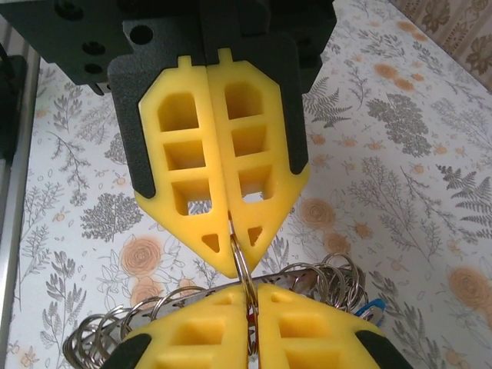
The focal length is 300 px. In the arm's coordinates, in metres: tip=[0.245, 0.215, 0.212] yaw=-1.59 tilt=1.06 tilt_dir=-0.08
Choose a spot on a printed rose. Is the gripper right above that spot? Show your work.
Printed rose: pixel (141, 255)
Where the gripper would land: (226, 360)
Offset right in the picture ≈ -0.089 m
Offset up in the picture ≈ 0.092 m
Picture right, in the arm's axes = (cos(yaw), sin(yaw)) = (cos(-1.59), sin(-1.59)) = (-0.019, -1.000)
Picture up, in the arm's axes = (-sin(yaw), cos(yaw)) = (1.000, -0.019)
Move = offset right × picture right + offset up × picture up = -0.089 × (-0.019, -1.000) + 0.092 × (1.000, -0.019) = (0.094, 0.087) m
Goal = tip + move = (0.245, 0.215) + (0.094, 0.087) = (0.339, 0.302) m
Distance to move = √(0.094² + 0.087²) = 0.128 m
Lined up (within 0.02 m)? 0.128 ≥ 0.02, so no
